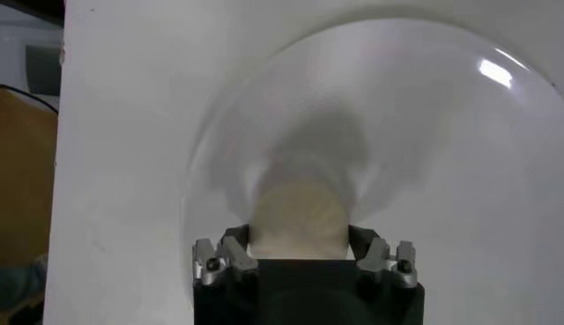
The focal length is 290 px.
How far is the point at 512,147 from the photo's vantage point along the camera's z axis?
0.731ft

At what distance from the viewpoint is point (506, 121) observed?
0.220 m

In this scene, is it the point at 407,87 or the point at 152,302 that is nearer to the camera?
the point at 407,87

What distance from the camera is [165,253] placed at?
248 mm

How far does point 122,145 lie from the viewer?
24.4cm

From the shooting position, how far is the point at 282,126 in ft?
0.752

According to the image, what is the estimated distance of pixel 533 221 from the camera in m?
0.226

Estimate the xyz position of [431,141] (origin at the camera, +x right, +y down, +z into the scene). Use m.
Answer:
(0.117, -0.018, 0.230)

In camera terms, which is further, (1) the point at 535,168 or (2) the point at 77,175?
(2) the point at 77,175

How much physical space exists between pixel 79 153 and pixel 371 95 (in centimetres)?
24.8

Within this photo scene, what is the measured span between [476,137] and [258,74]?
177mm

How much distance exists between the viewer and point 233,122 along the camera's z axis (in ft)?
0.724

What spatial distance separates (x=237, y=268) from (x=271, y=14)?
19.5 centimetres

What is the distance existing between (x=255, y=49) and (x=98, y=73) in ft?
0.439

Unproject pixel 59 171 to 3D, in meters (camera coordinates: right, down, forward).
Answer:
(-0.195, 0.007, 0.247)

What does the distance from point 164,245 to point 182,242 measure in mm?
29

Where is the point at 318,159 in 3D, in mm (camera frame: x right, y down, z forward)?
(27, -4, 235)

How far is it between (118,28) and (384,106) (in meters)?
0.227

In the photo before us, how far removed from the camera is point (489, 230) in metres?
0.233

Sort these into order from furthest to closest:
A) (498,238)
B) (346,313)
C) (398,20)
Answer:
(498,238), (398,20), (346,313)

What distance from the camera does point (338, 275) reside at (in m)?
0.149

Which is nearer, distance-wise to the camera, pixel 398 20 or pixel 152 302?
pixel 398 20

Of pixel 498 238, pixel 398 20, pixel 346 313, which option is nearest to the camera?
pixel 346 313
